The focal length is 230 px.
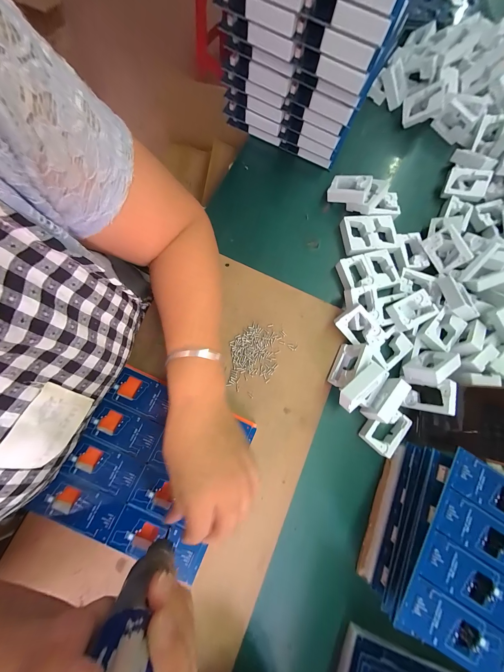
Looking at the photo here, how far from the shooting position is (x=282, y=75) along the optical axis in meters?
0.30

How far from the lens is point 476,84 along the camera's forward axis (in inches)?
15.72

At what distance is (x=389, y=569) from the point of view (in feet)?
0.83

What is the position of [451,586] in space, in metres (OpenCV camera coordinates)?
(0.180, 0.226, 0.207)

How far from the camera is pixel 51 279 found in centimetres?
14.9

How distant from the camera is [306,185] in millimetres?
382

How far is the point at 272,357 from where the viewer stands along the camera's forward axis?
0.31m

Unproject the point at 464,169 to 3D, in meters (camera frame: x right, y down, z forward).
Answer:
(0.348, -0.273, 0.377)

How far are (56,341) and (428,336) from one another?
39.7 centimetres

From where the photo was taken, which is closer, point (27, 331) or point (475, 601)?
point (27, 331)

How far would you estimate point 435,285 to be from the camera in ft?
1.12

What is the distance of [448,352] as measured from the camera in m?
0.30

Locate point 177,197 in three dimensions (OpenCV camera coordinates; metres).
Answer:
(-0.073, -0.135, 0.224)

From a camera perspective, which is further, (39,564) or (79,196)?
(39,564)

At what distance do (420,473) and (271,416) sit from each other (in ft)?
0.58

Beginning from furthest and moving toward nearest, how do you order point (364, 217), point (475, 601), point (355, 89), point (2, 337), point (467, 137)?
point (467, 137), point (364, 217), point (355, 89), point (475, 601), point (2, 337)

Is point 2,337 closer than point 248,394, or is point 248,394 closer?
point 2,337

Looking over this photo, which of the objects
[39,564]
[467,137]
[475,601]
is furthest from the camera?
[467,137]

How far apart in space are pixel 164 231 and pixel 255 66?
286mm

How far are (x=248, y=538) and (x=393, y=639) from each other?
186mm

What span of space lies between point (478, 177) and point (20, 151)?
0.57m

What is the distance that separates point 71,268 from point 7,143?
2.56 inches

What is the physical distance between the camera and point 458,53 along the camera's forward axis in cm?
39.1
